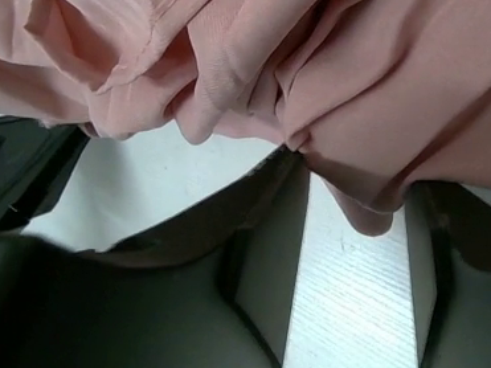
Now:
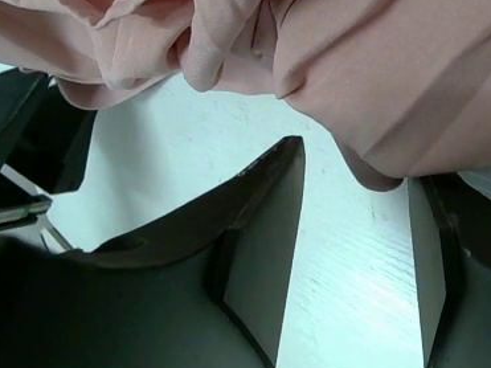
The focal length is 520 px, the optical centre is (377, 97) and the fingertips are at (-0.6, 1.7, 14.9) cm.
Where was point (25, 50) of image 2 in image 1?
[14, 99]
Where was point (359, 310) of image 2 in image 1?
[330, 331]
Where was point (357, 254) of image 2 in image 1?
[328, 280]
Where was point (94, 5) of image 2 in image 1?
[89, 63]
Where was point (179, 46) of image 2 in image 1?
[175, 102]
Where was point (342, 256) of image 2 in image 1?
[313, 281]
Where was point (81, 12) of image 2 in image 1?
[80, 76]
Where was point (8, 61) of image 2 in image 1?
out of view
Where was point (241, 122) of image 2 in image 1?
[216, 155]
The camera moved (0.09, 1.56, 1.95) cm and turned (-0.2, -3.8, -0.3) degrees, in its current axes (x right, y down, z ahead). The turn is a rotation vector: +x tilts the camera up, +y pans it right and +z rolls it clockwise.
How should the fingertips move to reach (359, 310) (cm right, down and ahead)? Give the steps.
Same point in image 1: (330, 331)
Lens distortion: small
Corrected for the turn = (330, 331) rotated by (0.2, 3.8, 0.3) degrees = (363, 328)
Parallax in y = 328 - 310 = 18 px
Pixels from centre = 328 - 97 = 231 px
Depth = (focal length · move down - pixels from centre · move ahead) / parallax = (520 · 1.56 - 231 · 1.95) / 18 = (811.2 - 450.45) / 18 = 360.75 / 18 = 20.0 cm
Right of the camera = (x - centre x) · depth / focal length = (359 - 377) · 20.0 / 520 = -0.7 cm
Down from the camera = (y - centre y) · depth / focal length = (310 - 97) · 20.0 / 520 = 8.2 cm
Offset = (right, down, depth) - fingertips = (-0.7, 8.2, 20.0) - (-0.6, 1.7, 14.9) = (-0.1, 6.5, 5.1) cm
Between the fingers? no
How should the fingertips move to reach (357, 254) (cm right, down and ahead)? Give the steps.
Same point in image 1: (328, 280)
Lens distortion: small
Corrected for the turn = (328, 280) rotated by (0.2, 3.8, 0.3) degrees = (362, 277)
Parallax in y = 277 - 254 = 23 px
Pixels from centre = 277 - 97 = 180 px
Depth = (focal length · move down - pixels from centre · move ahead) / parallax = (520 · 1.56 - 180 · 1.95) / 23 = (811.2 - 351) / 23 = 460.2 / 23 = 20.0 cm
Right of the camera = (x - centre x) · depth / focal length = (357 - 377) · 20.0 / 520 = -0.8 cm
Down from the camera = (y - centre y) · depth / focal length = (254 - 97) · 20.0 / 520 = 6.0 cm
Offset = (right, down, depth) - fingertips = (-0.8, 6.0, 20.0) - (-0.6, 1.7, 14.9) = (-0.2, 4.3, 5.1) cm
Between the fingers? no
